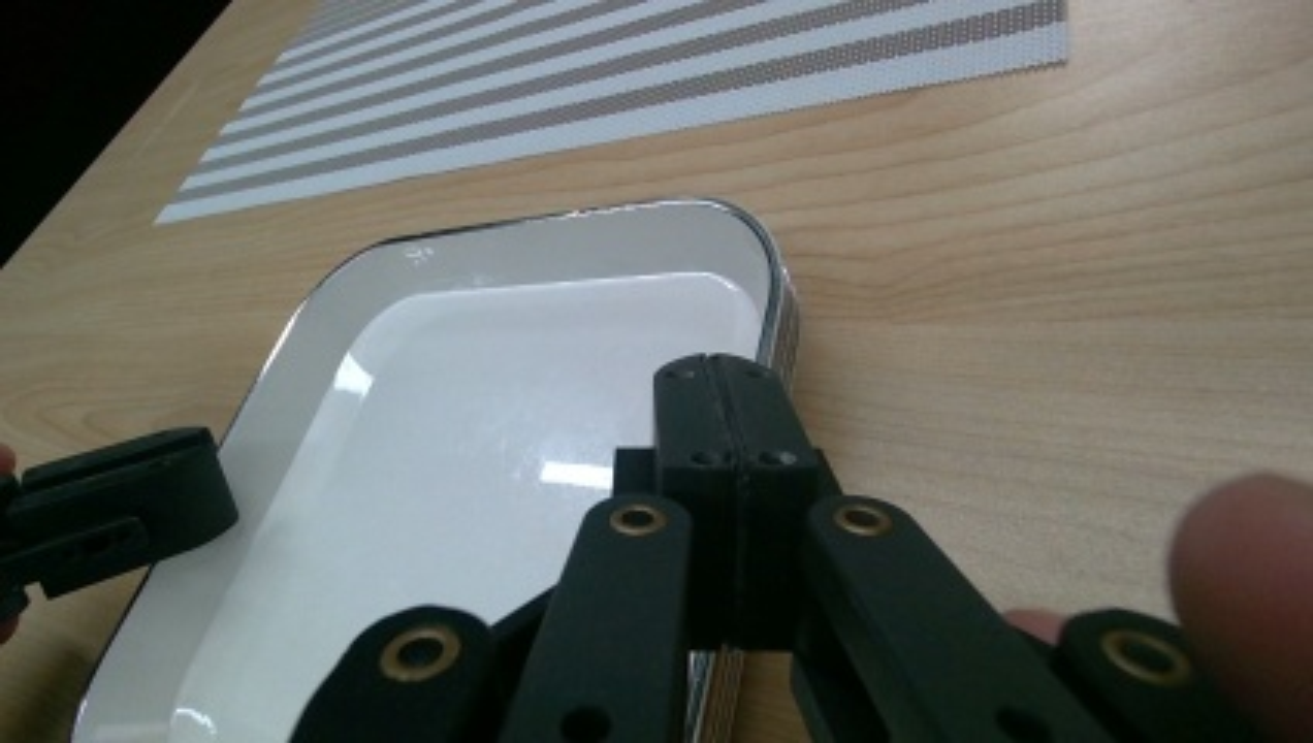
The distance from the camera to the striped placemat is 348 millimeters.
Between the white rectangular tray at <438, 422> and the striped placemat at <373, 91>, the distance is 243 millimeters.
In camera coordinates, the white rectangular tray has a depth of 187 millimeters.
